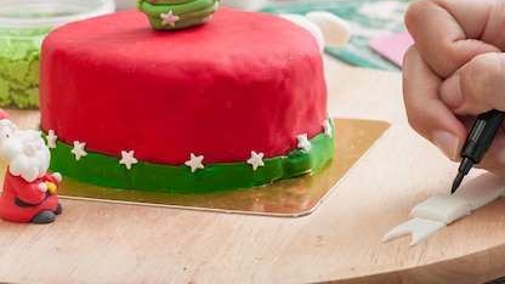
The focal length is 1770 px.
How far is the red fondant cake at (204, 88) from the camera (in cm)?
62.6
